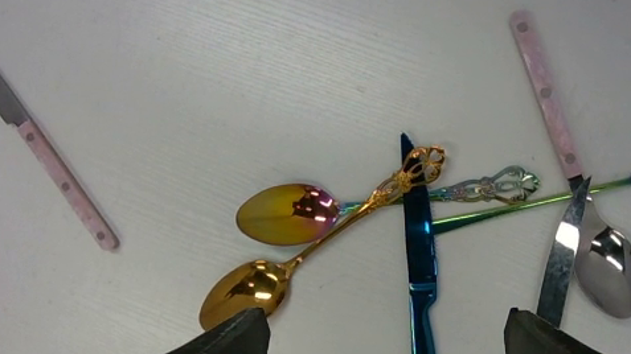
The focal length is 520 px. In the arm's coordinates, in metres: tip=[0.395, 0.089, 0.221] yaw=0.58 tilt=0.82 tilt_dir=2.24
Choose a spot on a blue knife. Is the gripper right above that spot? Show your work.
Blue knife: at (421, 255)
Where the gripper would land: (418, 264)
Offset right in the picture: about 0.002 m
Offset up in the picture: about 0.006 m
Picture right, in the arm's axes = (cos(yaw), sin(yaw)) = (cos(0.58), sin(0.58)) = (0.836, 0.548)
Picture up, in the arm's axes = (-sin(yaw), cos(yaw)) = (-0.548, 0.836)
Move = offset right * picture right + offset up * picture up = 0.002 * (0.836, 0.548) + 0.006 * (-0.548, 0.836) = (-0.002, 0.006) m
New position = tip + move = (0.395, 0.089) + (-0.002, 0.006) = (0.393, 0.095) m
Length of the move = sqrt((-0.002)^2 + 0.006^2) = 0.006 m
Lined up (within 0.02 m)? 0.006 < 0.02, so yes
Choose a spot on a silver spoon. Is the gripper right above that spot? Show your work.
Silver spoon: at (609, 268)
Where the gripper would land: (418, 264)
Offset right in the picture: about 0.122 m
Offset up in the picture: about -0.002 m
Picture right, in the arm's axes = (cos(yaw), sin(yaw)) = (cos(0.58), sin(0.58)) = (0.836, 0.548)
Picture up, in the arm's axes = (-sin(yaw), cos(yaw)) = (-0.548, 0.836)
Move = offset right * picture right + offset up * picture up = 0.122 * (0.836, 0.548) + (-0.002) * (-0.548, 0.836) = (0.103, 0.065) m
New position = tip + move = (0.395, 0.089) + (0.103, 0.065) = (0.498, 0.154) m
Length of the move = sqrt(0.103^2 + 0.065^2) = 0.122 m
Lined up (within 0.02 m)? 0.122 >= 0.02, so no
